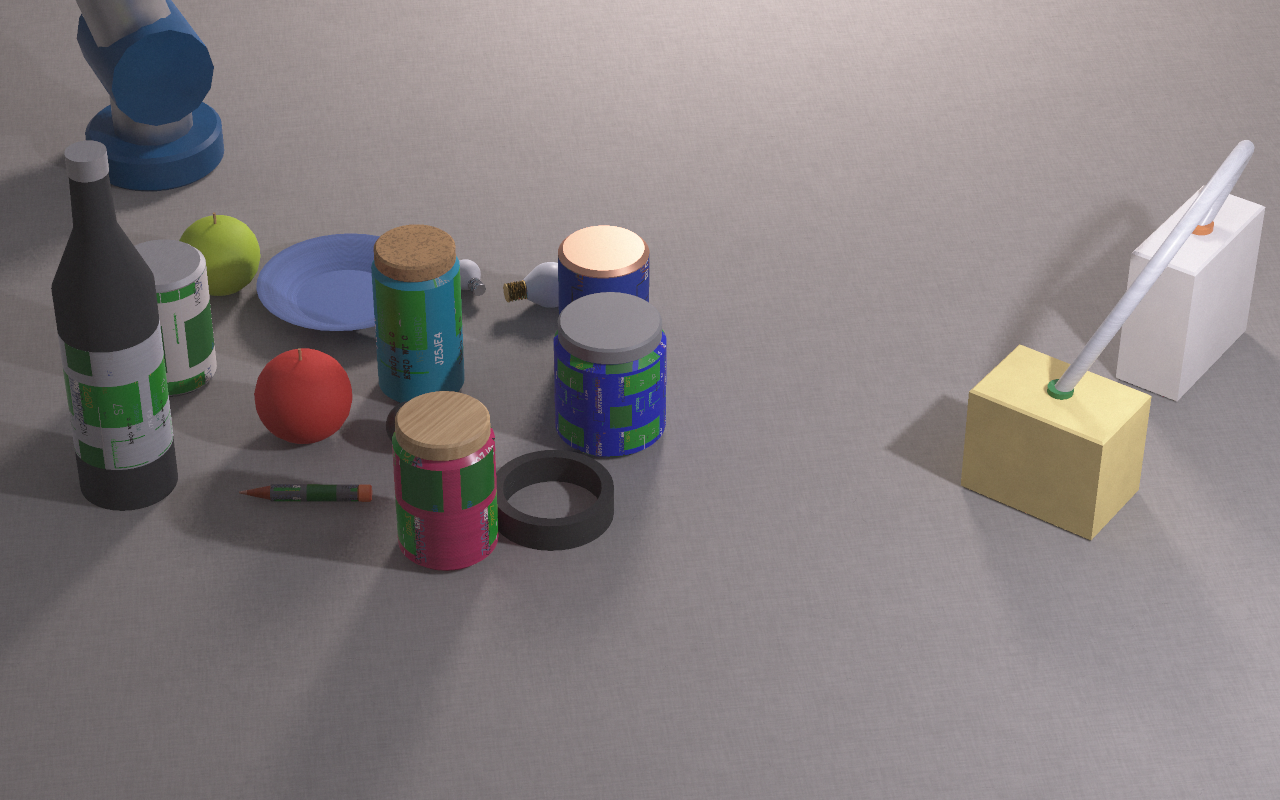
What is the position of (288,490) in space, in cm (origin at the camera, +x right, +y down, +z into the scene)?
(-27.2, 7.0, 219.3)

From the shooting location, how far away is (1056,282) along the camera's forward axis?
2.448 meters

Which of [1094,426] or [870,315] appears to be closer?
[1094,426]

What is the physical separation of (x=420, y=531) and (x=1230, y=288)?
70.2 centimetres

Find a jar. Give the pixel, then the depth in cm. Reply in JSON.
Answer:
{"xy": [417, 312], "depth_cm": 223.9}

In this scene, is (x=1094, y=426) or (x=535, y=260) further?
(x=535, y=260)

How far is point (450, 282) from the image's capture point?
7.350 ft

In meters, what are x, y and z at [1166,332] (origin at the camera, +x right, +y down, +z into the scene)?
(0.422, -0.054, 2.277)

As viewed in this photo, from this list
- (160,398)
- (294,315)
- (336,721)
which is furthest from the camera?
(294,315)

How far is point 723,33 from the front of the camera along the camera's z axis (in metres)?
2.799

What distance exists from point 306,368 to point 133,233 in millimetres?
360

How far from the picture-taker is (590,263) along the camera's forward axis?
227.2 cm

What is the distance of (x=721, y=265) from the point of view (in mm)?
2468

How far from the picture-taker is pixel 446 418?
6.851ft

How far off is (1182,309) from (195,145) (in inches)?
35.41

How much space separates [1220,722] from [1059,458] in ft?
0.813

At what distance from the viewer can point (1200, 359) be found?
91.20 inches

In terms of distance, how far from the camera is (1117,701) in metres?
2.020
